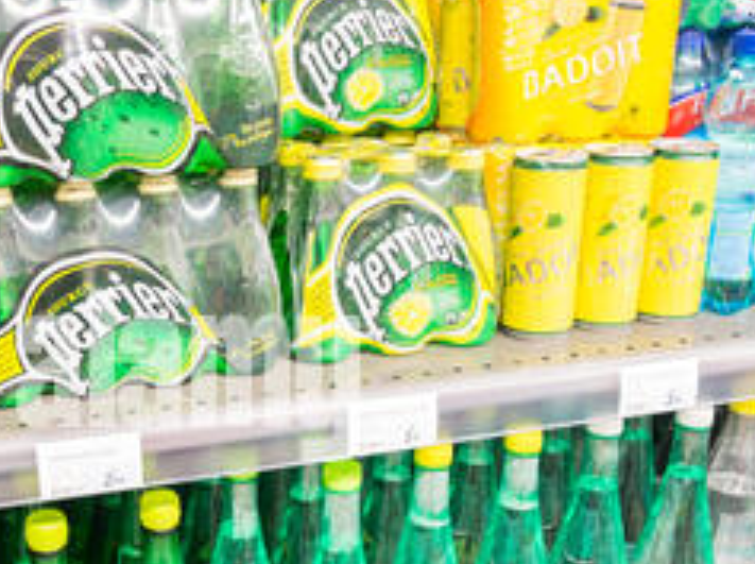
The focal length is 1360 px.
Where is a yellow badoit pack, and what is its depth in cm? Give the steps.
Position in the image: (555, 43)
Edge pixels: (438, 46), (673, 39)
Span in the image = sqrt((673 - 438)^2 + (46 - 39)^2) = 235 px
True span: about 18.8 cm
Distance = focal length * true span / span in the image = 1360 * 18.8 / 235 = 108.8 cm
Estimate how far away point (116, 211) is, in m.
0.970
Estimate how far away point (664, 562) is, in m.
1.217
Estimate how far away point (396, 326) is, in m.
1.036
